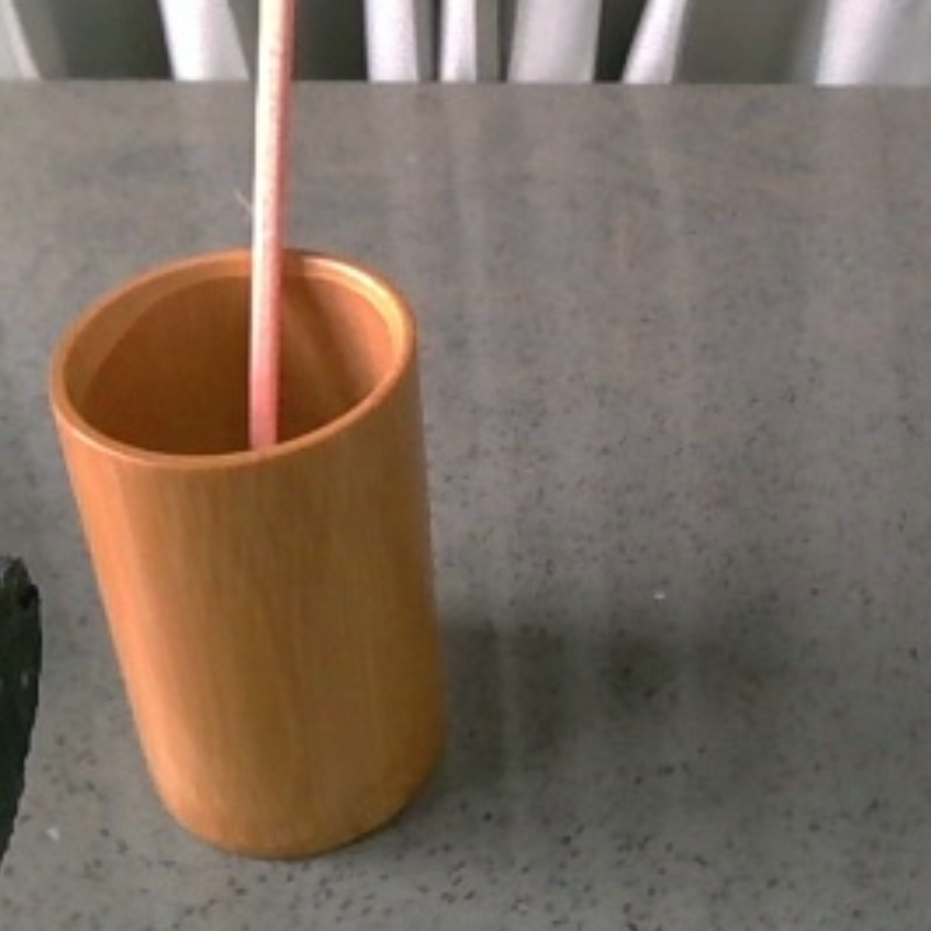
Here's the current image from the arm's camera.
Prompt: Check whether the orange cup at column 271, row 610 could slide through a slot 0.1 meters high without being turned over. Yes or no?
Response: no

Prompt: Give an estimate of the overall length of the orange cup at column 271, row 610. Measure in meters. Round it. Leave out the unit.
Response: 0.15

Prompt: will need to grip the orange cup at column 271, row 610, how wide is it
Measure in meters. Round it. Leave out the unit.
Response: 0.08

